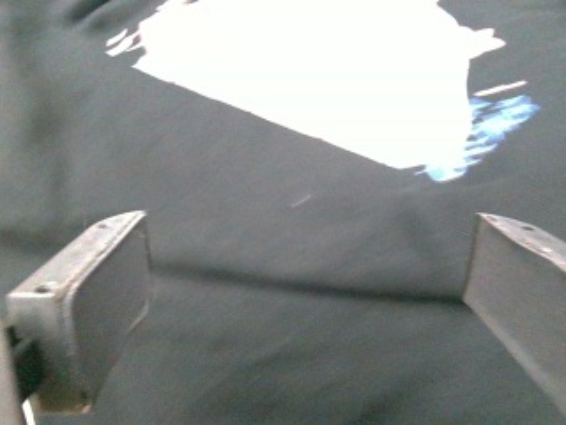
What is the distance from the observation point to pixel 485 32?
0.767 feet

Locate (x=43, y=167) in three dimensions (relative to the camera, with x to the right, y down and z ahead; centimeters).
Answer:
(-12.3, -2.3, 19.3)

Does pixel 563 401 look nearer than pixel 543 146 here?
Yes

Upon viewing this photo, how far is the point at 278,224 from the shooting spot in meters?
0.18

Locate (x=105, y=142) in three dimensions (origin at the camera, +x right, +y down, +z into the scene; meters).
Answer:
(-0.096, -0.038, 0.205)

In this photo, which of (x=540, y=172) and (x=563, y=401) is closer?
(x=563, y=401)

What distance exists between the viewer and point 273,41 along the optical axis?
0.766 ft

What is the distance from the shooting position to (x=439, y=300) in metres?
0.17

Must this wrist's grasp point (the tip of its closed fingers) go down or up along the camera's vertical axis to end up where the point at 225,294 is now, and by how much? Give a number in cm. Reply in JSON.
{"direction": "down", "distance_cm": 3.0}

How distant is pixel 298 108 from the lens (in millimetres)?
212

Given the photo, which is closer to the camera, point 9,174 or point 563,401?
point 563,401

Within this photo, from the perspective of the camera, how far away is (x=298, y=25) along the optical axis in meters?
0.24

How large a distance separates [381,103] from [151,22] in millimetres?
159

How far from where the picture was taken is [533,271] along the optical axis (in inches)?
3.09

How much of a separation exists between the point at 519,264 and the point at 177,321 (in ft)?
0.45

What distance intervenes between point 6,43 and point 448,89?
275mm

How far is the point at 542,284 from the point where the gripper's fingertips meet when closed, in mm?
58

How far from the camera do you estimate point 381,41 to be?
23.0 cm

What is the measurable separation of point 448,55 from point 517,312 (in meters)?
0.19

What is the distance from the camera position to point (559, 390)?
0.07 m

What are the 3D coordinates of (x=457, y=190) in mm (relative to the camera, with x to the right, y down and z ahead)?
(84, -11, 187)

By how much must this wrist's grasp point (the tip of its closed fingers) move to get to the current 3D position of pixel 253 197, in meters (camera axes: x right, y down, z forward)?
(-0.022, -0.015, 0.076)

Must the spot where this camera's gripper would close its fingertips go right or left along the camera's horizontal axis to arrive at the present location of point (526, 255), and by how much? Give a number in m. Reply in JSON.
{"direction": "right", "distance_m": 0.043}

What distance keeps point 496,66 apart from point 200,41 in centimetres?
17.6

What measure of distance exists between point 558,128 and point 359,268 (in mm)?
129
